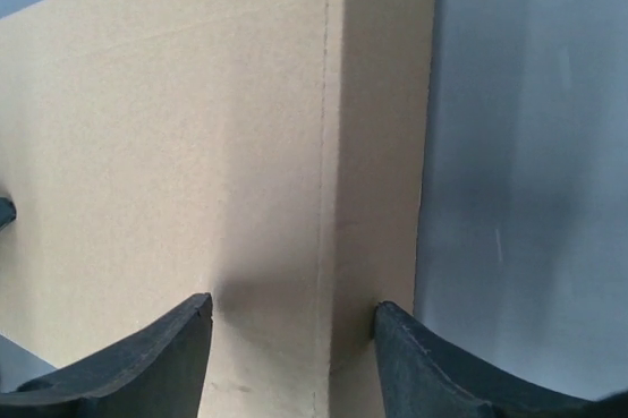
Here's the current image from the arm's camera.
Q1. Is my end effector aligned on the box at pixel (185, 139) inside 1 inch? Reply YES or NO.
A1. NO

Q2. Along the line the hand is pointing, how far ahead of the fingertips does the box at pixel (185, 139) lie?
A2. roughly 1.9 inches

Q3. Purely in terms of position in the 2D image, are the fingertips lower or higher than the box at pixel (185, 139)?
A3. lower

